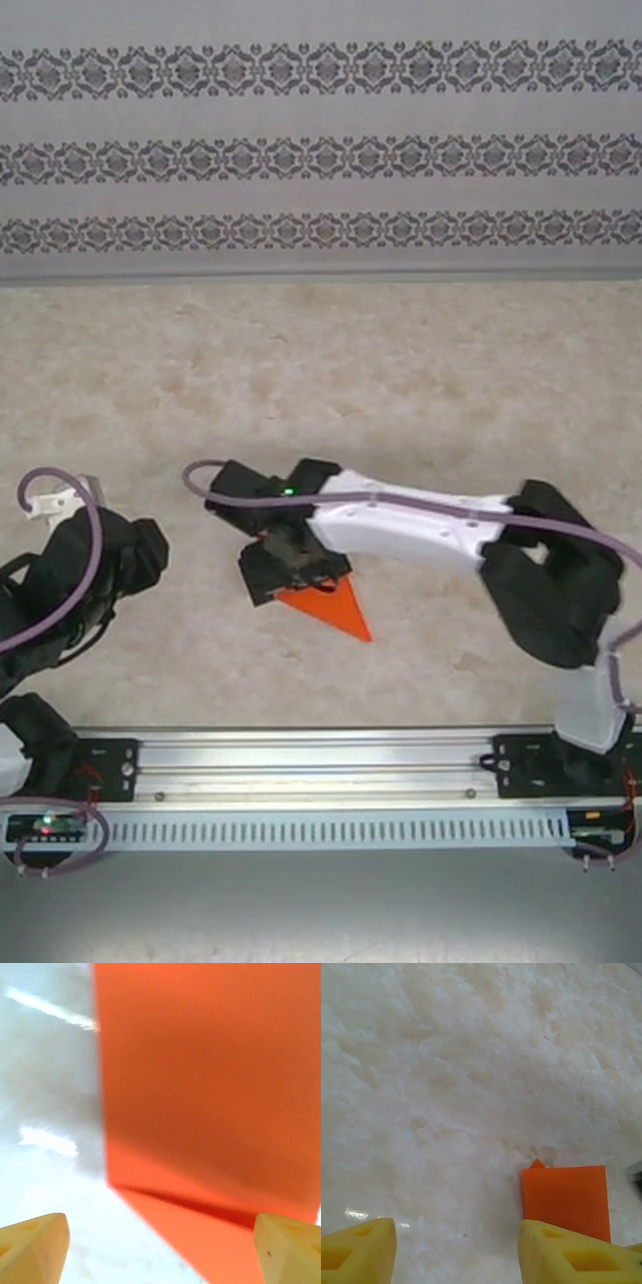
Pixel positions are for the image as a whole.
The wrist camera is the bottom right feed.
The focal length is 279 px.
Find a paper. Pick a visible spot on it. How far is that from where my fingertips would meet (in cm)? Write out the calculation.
Where the fingertips would meet: at (458, 1232), depth ≈ 9.4 cm
Paper: at (565, 1198), depth ≈ 24.4 cm
Forward = object depth − fingertip depth = 24.4 − 9.4 = 15.0 cm
Right of the fingertips ≈ 9.6 cm
Down from the fingertips ≈ 2.5 cm
Distance = √(forward² + right² + down²) = √(15.0² + 9.6² + 2.5²) = 18.0 cm
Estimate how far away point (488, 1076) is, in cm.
30.5
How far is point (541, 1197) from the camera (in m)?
0.258
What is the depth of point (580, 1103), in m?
0.356
